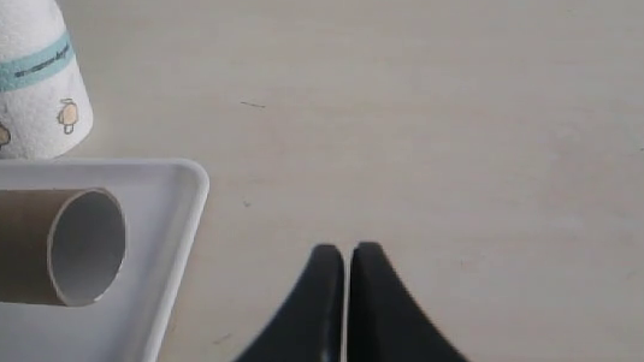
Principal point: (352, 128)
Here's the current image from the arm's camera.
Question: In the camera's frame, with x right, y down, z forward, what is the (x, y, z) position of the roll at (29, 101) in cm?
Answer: (-21.4, -1.8, 39.7)

